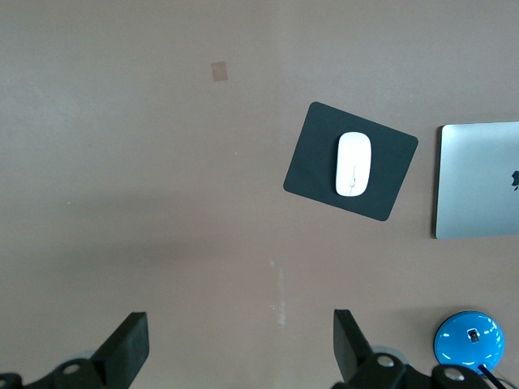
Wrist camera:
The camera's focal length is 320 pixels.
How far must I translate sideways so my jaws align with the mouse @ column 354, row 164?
right by 17.2 cm
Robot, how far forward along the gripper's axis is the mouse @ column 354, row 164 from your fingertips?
39.5 cm
